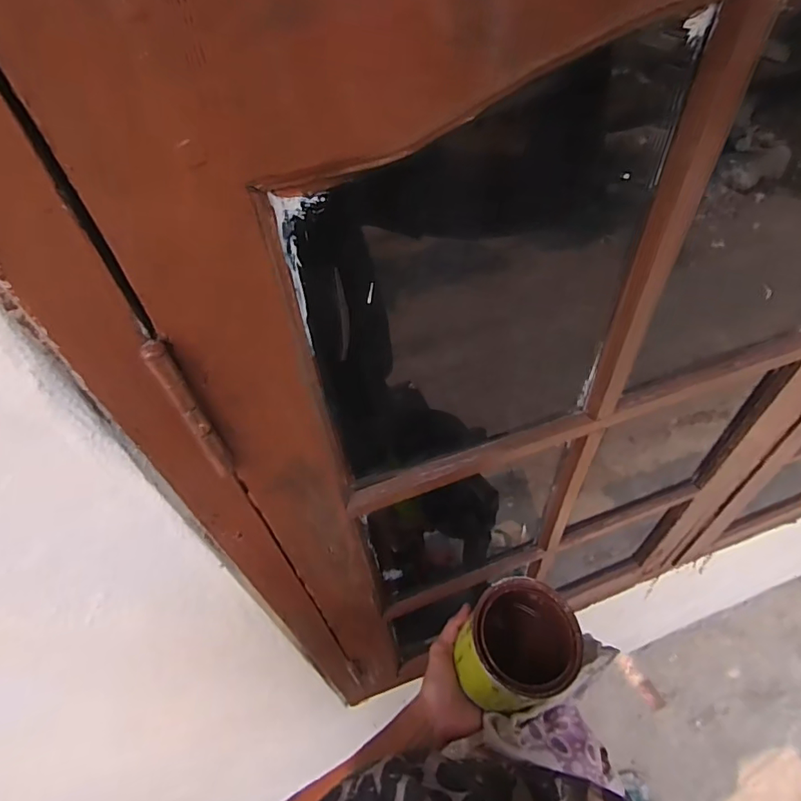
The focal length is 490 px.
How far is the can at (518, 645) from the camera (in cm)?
50.6
